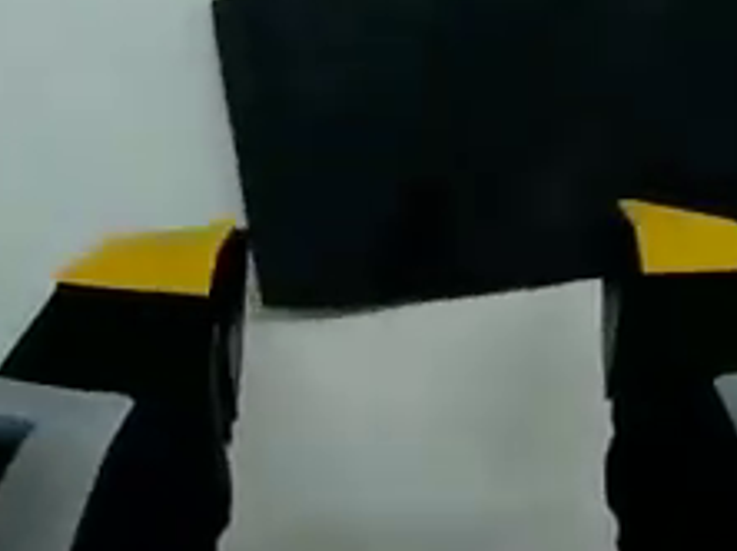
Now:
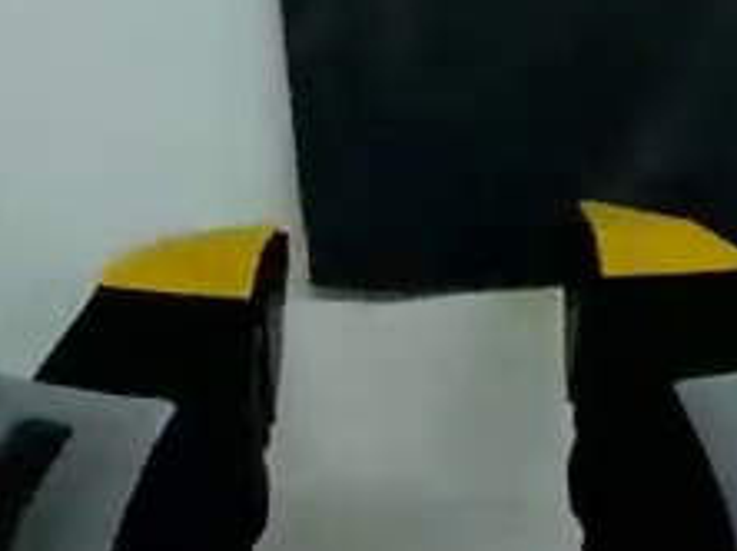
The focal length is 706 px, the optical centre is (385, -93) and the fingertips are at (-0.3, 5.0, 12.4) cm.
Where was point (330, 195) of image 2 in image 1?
[276, 230]
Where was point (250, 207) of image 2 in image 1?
[206, 217]
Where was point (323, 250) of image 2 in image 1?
[276, 271]
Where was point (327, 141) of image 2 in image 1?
[269, 181]
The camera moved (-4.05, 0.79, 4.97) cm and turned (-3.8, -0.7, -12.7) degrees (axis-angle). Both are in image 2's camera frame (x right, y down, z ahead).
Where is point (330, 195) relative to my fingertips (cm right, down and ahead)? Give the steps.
In image 1: (276, 230)
Lens distortion: too large to triangulate
Depth by eye ≈ 13.7 cm
Right of the camera ≈ -1.1 cm
Down from the camera ≈ 6.0 cm
From the fingertips = (right, down, depth) - fingertips = (-1.1, 6.0, 13.7) - (-0.3, 5.0, 12.4) = (-0.8, 1.0, 1.3) cm
Is that point where the fingertips would close? maybe
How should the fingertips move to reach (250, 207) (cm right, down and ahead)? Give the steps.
In image 1: (206, 217)
Lens distortion: too large to triangulate
Depth by eye ≈ 13.5 cm
Right of the camera ≈ -2.8 cm
Down from the camera ≈ 6.2 cm
From the fingertips = (right, down, depth) - fingertips = (-2.8, 6.2, 13.5) - (-0.3, 5.0, 12.4) = (-2.5, 1.2, 1.1) cm
Is that point where the fingertips would close? maybe
